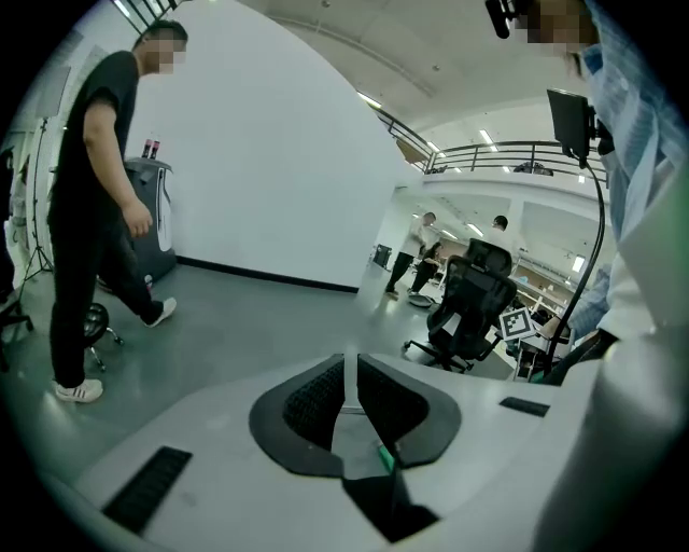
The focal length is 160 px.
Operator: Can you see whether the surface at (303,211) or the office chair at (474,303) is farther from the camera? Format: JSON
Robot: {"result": "surface at (303,211)"}
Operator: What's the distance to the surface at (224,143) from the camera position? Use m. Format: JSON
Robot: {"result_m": 1.10}
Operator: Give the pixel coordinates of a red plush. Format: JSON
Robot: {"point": null}
